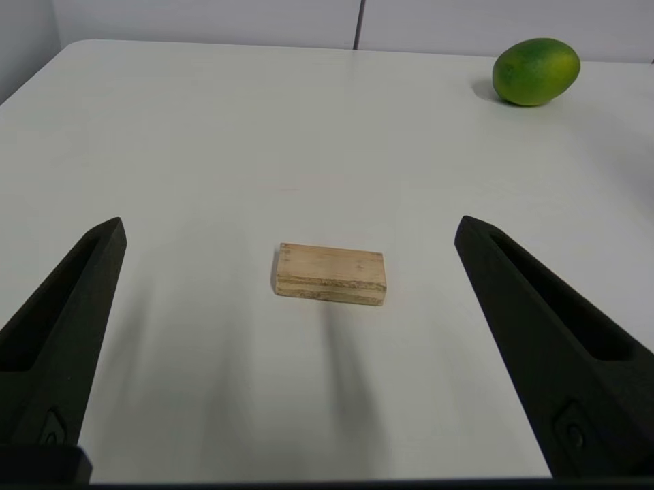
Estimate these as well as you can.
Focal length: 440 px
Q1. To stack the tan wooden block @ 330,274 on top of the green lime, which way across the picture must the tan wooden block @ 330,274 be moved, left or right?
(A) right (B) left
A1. (A)

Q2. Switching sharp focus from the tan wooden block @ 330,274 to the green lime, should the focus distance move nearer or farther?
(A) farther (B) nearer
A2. (A)

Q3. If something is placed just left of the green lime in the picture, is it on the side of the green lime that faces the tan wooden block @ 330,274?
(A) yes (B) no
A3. (A)

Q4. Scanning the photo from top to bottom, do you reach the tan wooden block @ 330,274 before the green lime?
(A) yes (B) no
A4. (B)

